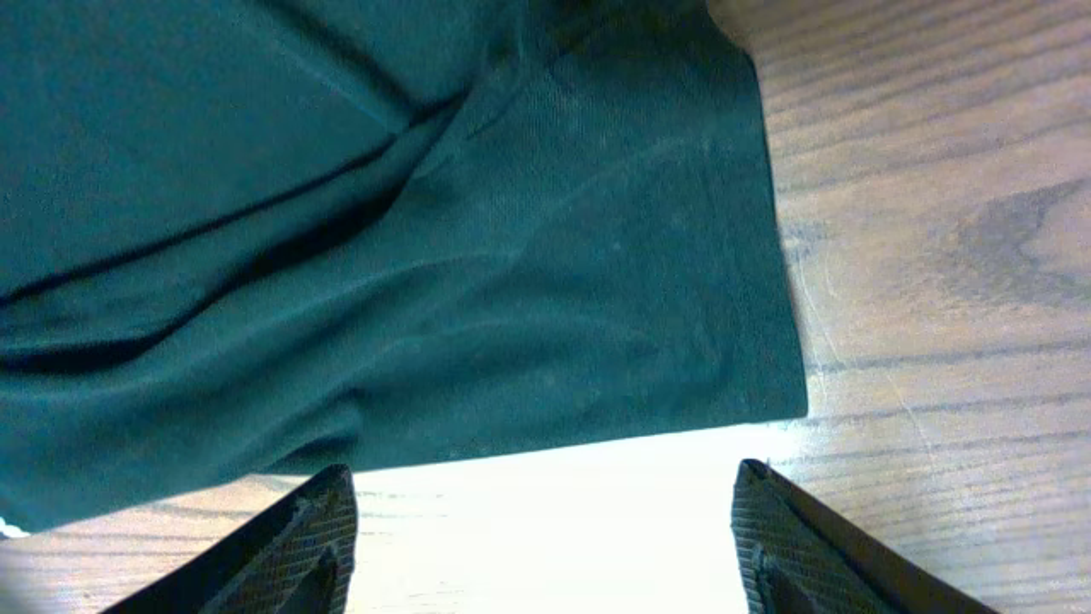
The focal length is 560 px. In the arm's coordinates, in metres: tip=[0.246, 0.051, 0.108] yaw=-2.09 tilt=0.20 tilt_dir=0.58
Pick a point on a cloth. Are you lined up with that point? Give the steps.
Cloth: at (392, 246)
Where the gripper would land: (601, 292)
Error right in the image ~ -0.080 m
Error up in the image ~ 0.014 m
Image right, in the arm's axes = (cos(yaw), sin(yaw)) = (cos(-2.09), sin(-2.09)) = (-0.496, -0.868)
Image up, in the arm's axes = (-sin(yaw), cos(yaw)) = (0.868, -0.496)
Move = error right * image right + error up * image up = -0.080 * (-0.496, -0.868) + 0.014 * (0.868, -0.496) = (0.052, 0.062) m
Target = tip + move = (0.246, 0.051) + (0.052, 0.062) = (0.298, 0.113) m
Distance to move = sqrt(0.052**2 + 0.062**2) = 0.081 m
Lined up (within 0.02 m)? 0.081 >= 0.02, so no
